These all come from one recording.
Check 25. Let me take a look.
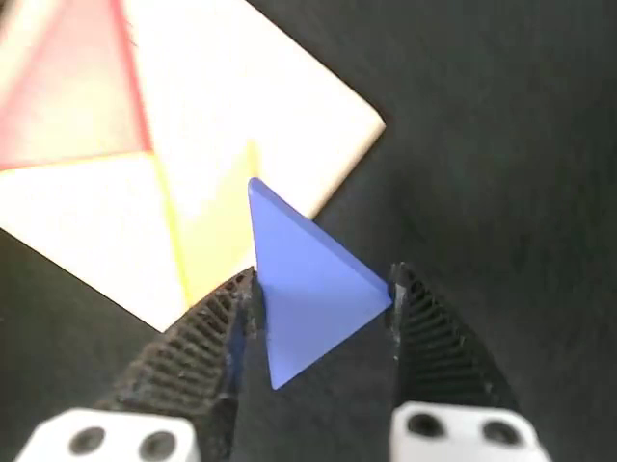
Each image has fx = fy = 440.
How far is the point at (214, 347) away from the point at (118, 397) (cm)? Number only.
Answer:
2.1
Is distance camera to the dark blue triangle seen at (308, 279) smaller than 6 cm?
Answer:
No
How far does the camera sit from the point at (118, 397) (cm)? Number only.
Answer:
8.3
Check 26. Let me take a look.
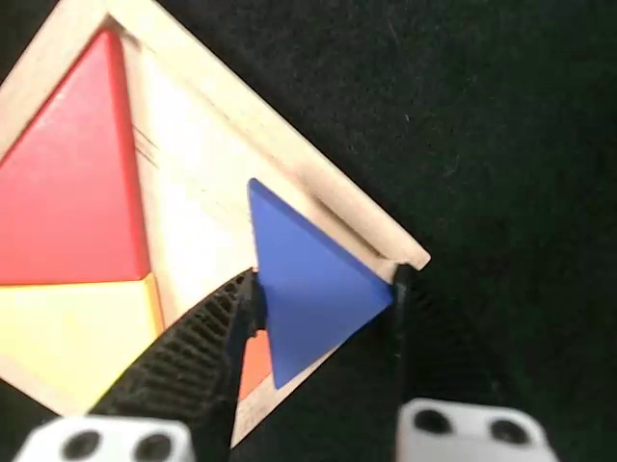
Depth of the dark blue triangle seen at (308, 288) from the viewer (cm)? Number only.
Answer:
12.1
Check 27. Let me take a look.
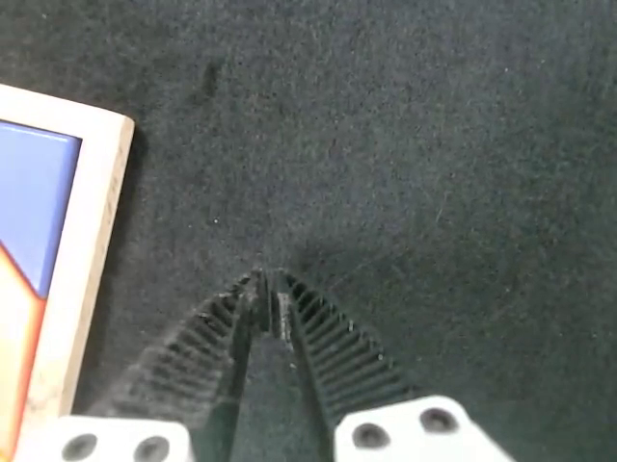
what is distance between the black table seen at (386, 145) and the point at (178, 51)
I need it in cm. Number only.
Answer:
7.0
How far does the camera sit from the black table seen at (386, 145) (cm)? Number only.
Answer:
13.6
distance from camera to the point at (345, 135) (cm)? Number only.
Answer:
13.6
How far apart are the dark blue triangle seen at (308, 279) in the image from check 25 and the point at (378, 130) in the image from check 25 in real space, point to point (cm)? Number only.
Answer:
7.2
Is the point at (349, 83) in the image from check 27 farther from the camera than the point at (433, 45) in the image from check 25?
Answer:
No
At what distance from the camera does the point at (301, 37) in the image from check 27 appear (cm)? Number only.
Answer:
13.5
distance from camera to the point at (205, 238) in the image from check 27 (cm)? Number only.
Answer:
13.6
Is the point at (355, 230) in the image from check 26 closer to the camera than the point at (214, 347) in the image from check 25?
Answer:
No
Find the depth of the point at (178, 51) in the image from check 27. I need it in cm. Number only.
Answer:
13.4
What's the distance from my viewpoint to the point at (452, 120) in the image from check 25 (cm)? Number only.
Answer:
16.7
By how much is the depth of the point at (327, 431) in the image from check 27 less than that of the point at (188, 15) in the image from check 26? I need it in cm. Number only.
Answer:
3.8
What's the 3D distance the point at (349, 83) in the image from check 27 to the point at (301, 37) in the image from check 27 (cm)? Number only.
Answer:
2.0
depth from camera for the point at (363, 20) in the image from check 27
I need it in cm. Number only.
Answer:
13.5
